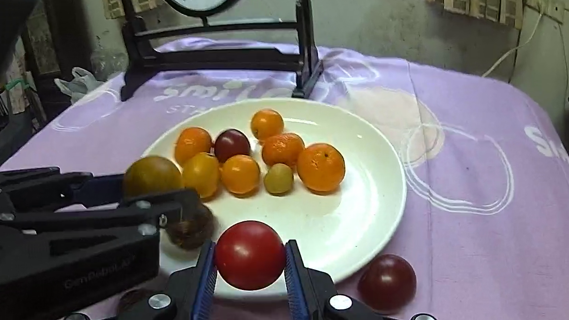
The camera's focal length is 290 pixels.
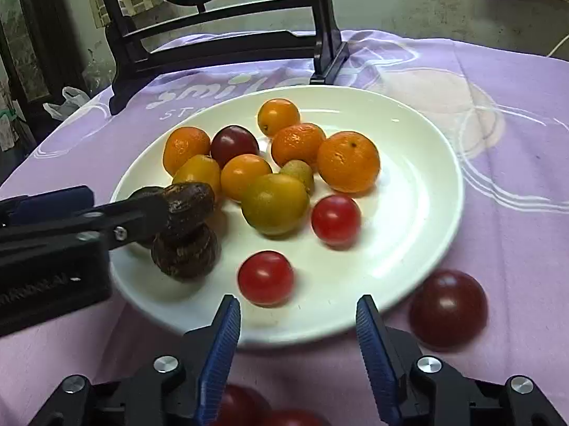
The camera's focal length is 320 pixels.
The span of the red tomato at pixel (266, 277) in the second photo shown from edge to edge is 3.0 cm.
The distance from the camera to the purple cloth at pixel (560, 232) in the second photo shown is 17.1 cm.
